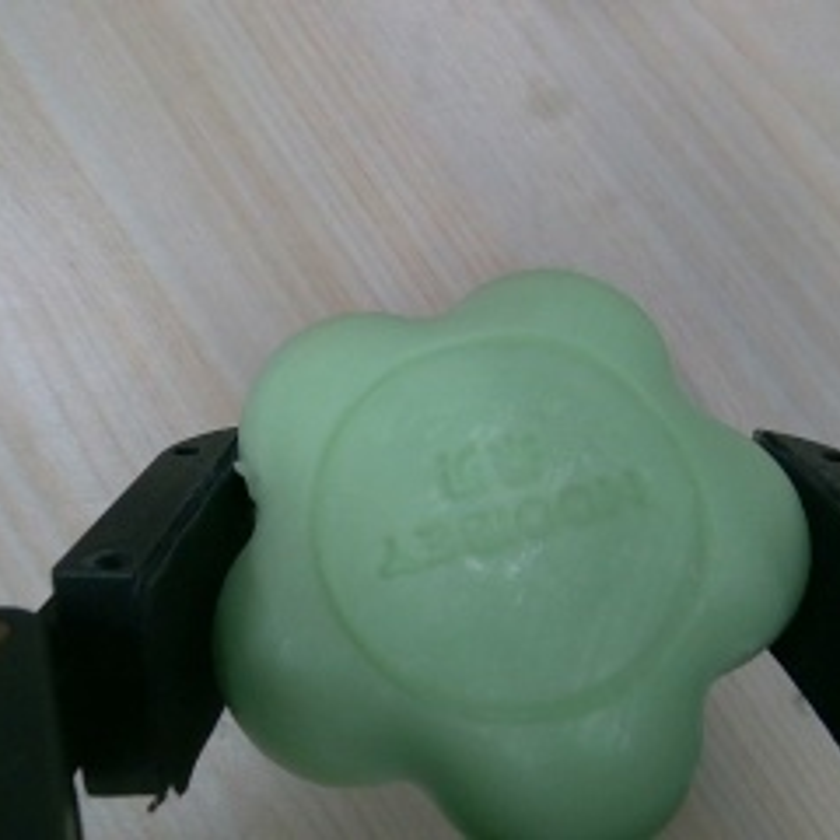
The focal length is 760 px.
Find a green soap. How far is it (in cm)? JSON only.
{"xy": [523, 561], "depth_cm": 6.9}
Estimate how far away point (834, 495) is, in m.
0.080
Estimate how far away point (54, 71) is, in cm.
14.3
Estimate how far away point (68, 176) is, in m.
0.142
